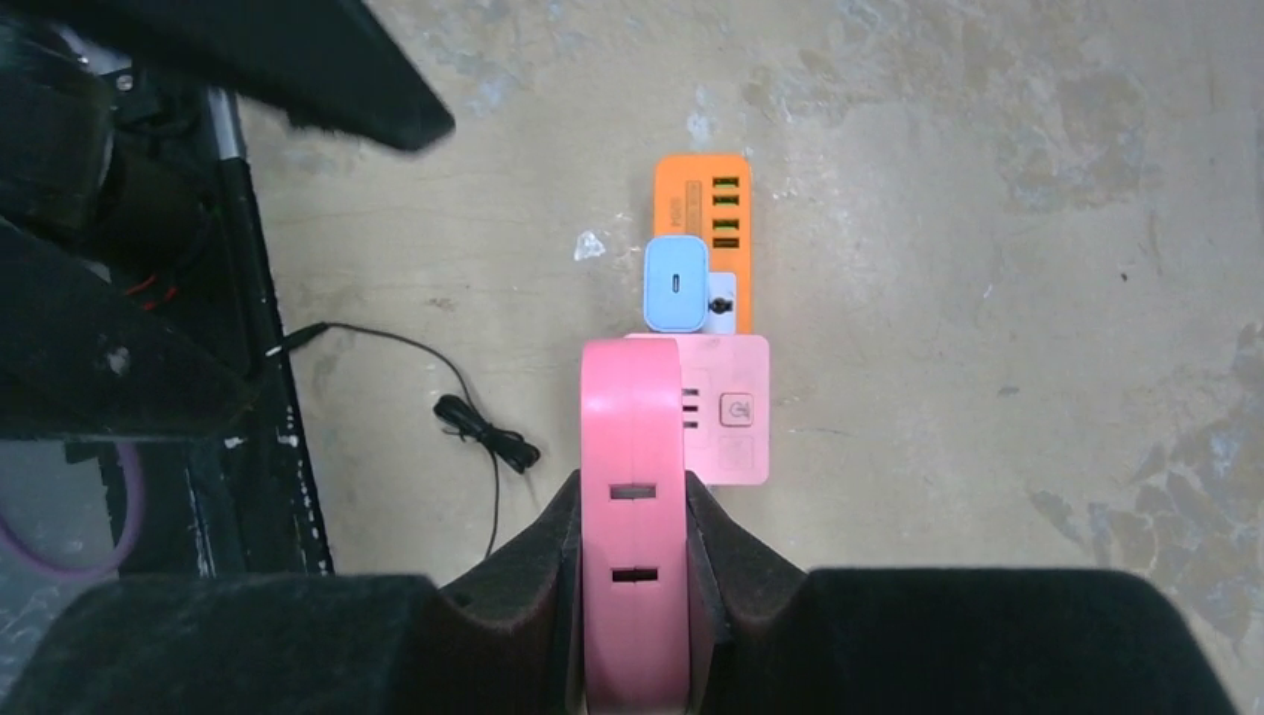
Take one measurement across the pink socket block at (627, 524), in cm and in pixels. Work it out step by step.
Actual size ≈ 1.6 cm
Edges: (582, 526), (684, 523)
Apparent size = √((684 - 582)² + (526 - 523)²) = 102 px
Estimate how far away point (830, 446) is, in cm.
33.7
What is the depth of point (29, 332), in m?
0.126
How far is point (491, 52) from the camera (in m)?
0.373
